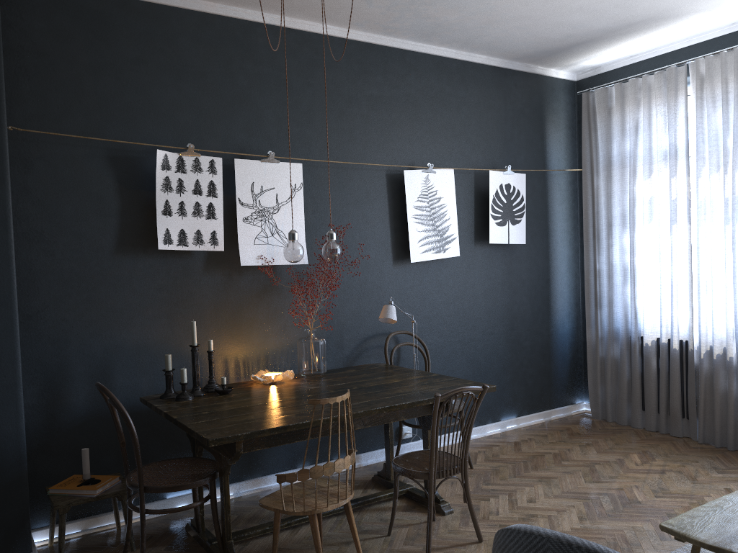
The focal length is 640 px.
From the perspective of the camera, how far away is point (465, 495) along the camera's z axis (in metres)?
3.16

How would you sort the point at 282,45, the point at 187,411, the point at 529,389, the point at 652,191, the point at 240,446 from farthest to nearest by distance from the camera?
the point at 529,389
the point at 652,191
the point at 282,45
the point at 187,411
the point at 240,446

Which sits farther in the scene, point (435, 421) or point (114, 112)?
point (114, 112)

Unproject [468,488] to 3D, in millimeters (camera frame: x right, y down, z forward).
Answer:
(491, 1000, 3165)

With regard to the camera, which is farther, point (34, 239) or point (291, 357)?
point (291, 357)

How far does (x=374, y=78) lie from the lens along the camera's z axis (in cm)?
449

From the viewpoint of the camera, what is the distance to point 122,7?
11.7ft

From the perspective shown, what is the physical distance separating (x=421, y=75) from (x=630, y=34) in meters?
1.53

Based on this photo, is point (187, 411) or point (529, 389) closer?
point (187, 411)

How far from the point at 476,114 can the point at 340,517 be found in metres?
3.18

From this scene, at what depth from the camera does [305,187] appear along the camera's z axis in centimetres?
421

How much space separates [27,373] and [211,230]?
1.23 meters

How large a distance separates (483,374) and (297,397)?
7.19 ft

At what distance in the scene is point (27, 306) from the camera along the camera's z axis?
333cm

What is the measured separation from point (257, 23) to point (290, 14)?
0.22 m

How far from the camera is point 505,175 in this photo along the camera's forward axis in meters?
5.05

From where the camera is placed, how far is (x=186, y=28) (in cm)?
376

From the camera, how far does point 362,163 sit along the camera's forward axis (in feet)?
14.2

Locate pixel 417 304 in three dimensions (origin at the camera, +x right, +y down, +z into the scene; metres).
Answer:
(0.36, 0.14, 4.73)

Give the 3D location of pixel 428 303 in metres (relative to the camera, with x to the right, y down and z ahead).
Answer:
(0.44, 0.13, 4.78)

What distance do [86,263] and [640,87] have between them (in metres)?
4.20

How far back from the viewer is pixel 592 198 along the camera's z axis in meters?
5.37

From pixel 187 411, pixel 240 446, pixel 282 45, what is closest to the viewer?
pixel 240 446
